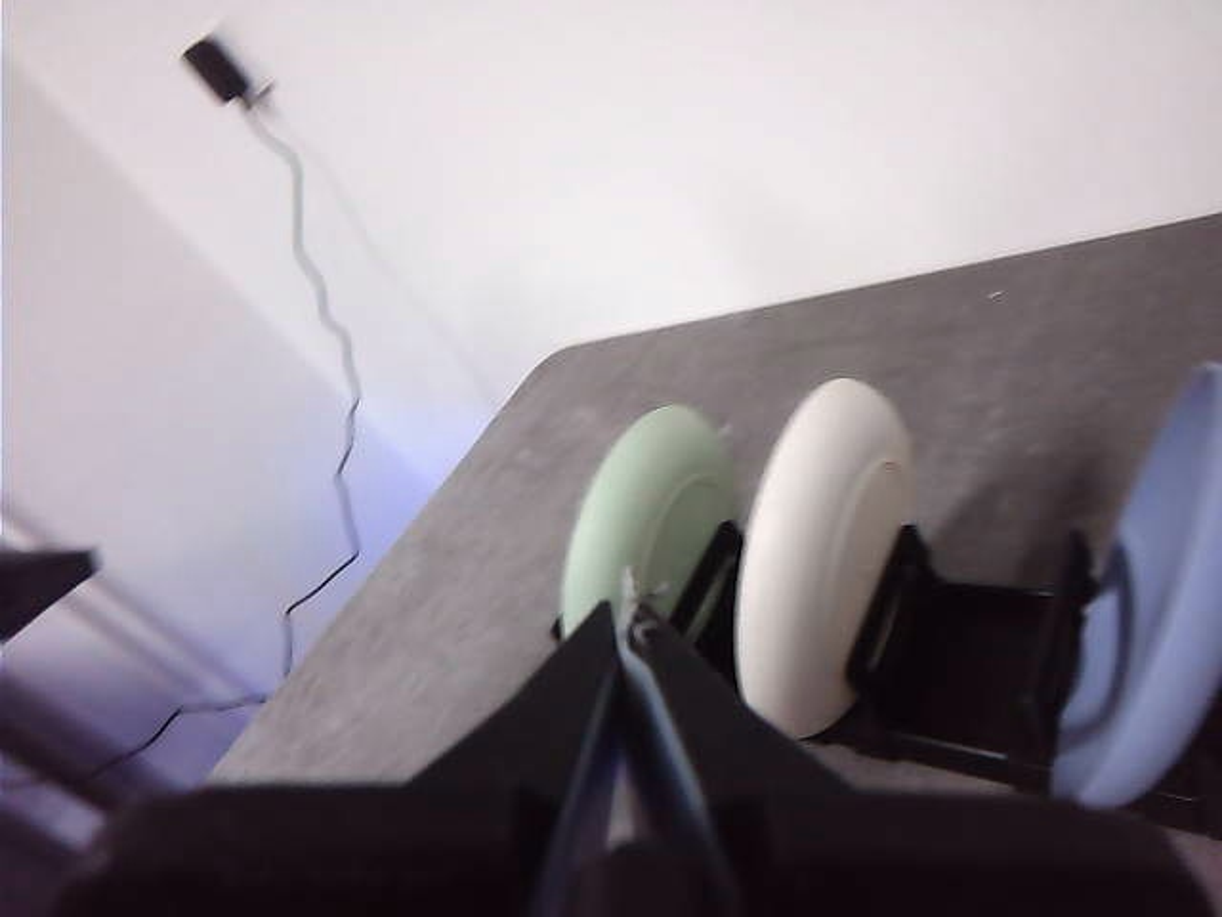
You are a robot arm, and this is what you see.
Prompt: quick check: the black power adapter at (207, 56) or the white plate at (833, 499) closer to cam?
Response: the white plate

